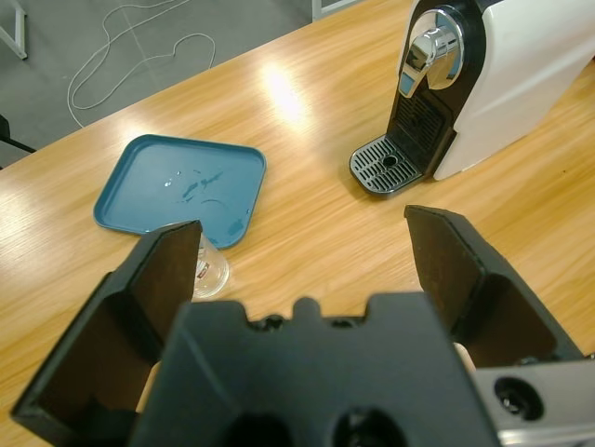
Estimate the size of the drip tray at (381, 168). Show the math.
True size ≈ 8.2 cm
Edge pixels: (362, 147), (400, 189)
Apparent size = √((400 − 362)² + (189 − 147)²) = 57 px
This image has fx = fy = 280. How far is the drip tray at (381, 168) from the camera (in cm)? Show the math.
Distance from the camera = focal length × true size / apparent size = 280 × 8.2 / 57 = 40.3 cm
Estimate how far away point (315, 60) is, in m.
0.503
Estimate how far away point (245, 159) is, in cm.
42.9
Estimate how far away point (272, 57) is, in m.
0.514
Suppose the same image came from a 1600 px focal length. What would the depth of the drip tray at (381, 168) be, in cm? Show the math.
Distance from the camera = focal length × true size / apparent size = 1600 × 8.2 / 57 = 230.2 cm
